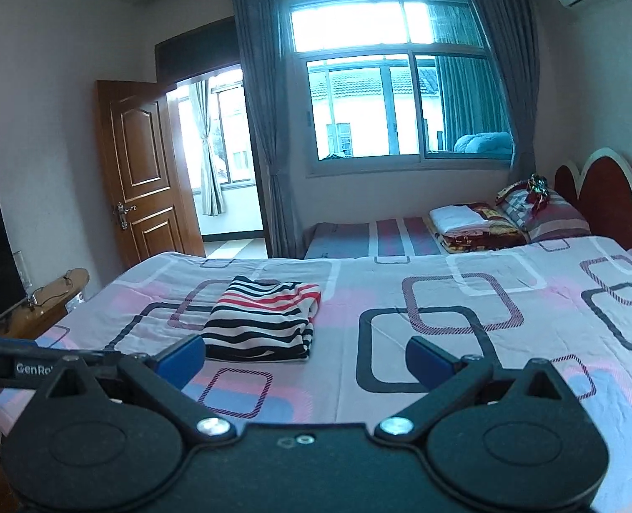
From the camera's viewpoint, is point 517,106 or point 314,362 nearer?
point 314,362

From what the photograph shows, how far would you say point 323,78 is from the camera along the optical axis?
283.4 centimetres

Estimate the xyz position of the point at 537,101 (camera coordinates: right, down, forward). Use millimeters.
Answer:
(1701, -1202, 1710)

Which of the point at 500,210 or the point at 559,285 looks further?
the point at 500,210

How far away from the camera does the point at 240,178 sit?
400.0cm

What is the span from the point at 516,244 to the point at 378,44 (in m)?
1.720

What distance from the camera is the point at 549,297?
59.1cm

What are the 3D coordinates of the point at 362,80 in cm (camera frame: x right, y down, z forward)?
(48.7, -184.6, 285.0)

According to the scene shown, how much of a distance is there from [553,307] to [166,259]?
1.212m

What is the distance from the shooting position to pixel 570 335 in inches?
17.96

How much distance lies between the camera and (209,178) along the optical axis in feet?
12.696

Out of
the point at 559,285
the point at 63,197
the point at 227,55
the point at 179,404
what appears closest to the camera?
the point at 179,404

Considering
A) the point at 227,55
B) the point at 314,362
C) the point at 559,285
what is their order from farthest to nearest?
1. the point at 227,55
2. the point at 559,285
3. the point at 314,362

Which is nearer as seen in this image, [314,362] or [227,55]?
[314,362]

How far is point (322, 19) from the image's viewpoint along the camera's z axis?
1899mm

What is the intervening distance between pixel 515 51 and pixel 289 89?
1776 mm

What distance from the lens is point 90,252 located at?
1.706m

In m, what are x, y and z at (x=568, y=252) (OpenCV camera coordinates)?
(0.800, -0.021, 0.741)

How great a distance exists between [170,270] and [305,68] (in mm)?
1857

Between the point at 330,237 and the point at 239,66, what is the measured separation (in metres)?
1.448

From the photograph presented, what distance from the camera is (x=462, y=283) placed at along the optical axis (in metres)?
0.729

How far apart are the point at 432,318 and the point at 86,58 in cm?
257.8

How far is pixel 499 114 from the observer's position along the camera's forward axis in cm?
295.3
